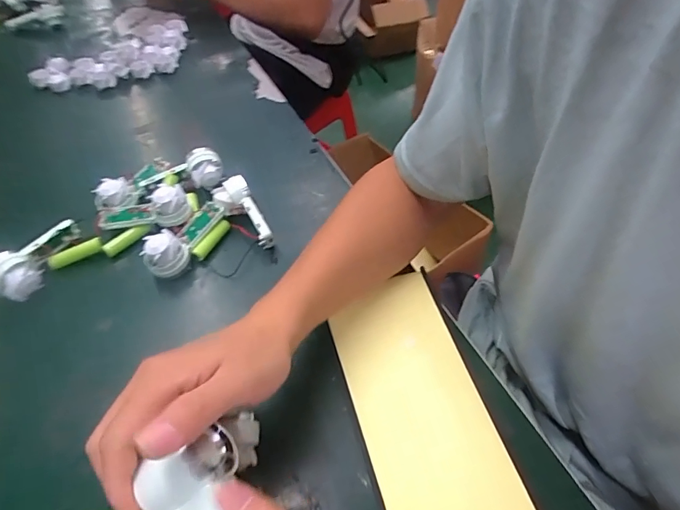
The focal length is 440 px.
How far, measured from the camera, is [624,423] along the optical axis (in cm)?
31.7

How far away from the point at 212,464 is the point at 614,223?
0.860 feet

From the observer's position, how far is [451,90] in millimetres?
322

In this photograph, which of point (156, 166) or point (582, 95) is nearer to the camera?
point (582, 95)

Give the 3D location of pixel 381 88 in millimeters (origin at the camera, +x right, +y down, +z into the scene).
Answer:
(171, -685, 1819)

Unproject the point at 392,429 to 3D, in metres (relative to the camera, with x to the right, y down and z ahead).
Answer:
(0.045, 0.150, 0.380)

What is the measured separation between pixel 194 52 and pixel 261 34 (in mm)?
263

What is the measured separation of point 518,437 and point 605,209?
0.671 ft

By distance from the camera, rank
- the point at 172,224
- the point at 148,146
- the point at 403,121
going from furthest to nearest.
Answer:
the point at 403,121, the point at 148,146, the point at 172,224

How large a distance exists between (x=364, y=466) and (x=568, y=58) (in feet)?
0.989

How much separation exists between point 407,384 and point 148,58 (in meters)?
0.606

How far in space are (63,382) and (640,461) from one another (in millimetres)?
468

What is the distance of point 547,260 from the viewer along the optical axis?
0.307 meters

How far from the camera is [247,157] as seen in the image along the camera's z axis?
543 mm

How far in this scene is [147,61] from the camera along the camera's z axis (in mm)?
667

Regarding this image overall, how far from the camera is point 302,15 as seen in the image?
0.801m

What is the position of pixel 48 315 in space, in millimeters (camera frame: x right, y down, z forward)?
(-275, 57, 417)

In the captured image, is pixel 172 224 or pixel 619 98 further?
pixel 172 224

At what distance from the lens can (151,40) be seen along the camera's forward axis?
702 millimetres

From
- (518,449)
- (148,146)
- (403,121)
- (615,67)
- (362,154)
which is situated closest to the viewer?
(615,67)

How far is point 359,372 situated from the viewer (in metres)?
0.394

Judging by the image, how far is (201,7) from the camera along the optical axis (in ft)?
2.758

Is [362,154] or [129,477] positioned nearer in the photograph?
[129,477]
